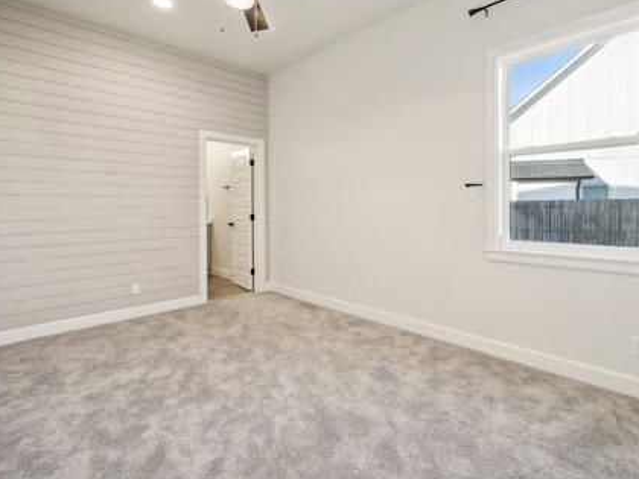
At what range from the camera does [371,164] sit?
361 cm

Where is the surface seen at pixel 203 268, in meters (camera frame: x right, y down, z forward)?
(-1.39, 0.32, 4.57)

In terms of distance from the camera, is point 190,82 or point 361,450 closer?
point 361,450

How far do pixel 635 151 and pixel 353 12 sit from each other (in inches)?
103

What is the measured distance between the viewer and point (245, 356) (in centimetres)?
299

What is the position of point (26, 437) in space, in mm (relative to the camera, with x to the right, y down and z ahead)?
(-1498, 1007, 2085)

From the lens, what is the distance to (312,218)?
175 inches

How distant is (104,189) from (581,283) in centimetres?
434

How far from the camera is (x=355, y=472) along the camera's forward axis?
168 cm

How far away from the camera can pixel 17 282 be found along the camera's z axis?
3.49 metres

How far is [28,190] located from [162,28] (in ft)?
6.67

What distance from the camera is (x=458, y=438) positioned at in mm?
1869

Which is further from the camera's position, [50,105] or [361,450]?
[50,105]

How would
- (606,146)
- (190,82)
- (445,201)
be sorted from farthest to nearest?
(190,82)
(445,201)
(606,146)

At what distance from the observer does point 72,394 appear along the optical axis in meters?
2.51

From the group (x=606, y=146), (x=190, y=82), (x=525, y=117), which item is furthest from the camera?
(x=190, y=82)

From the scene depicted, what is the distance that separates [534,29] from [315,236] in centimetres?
299

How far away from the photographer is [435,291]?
10.3ft

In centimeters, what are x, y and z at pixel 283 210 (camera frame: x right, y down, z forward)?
(-45, -42, 490)

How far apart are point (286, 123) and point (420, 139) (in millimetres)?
2169

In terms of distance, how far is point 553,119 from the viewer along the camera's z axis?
240 centimetres

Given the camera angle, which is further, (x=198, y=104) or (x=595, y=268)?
(x=198, y=104)

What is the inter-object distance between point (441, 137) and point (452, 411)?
209 cm
